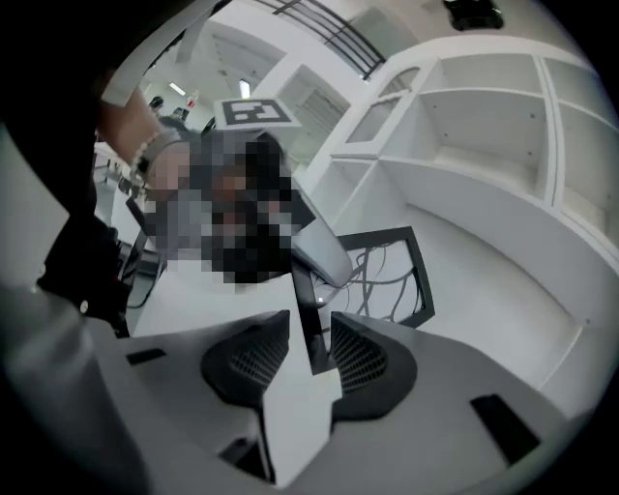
What's the depth of the spot at pixel x=290, y=374 in this frame, in centimeters? Round it. Answer in JSON.
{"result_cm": 24}
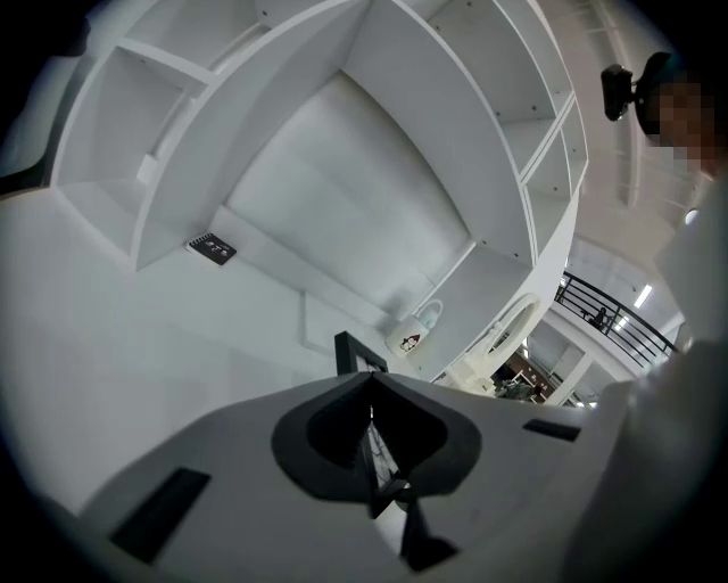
What's the depth of the spot at pixel x=443, y=308 in this frame, in centimeters? Round it. Answer in JSON.
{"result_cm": 57}
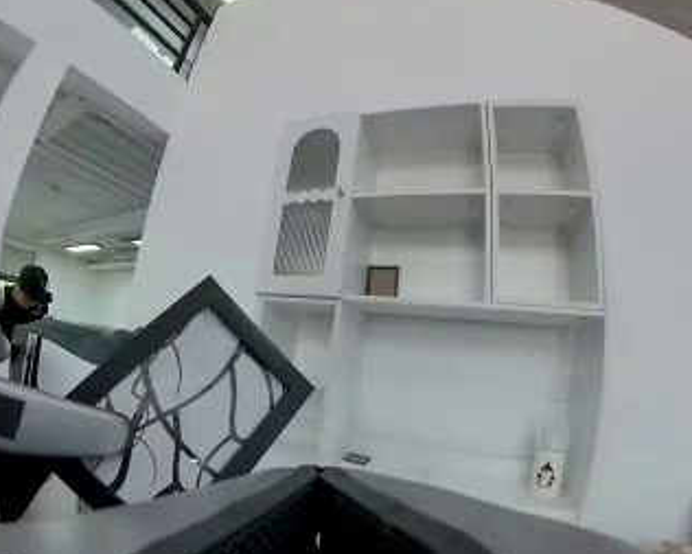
What's the depth of the spot at pixel x=68, y=237 in this frame, in centimeters? Round it. Answer in JSON.
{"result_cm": 430}
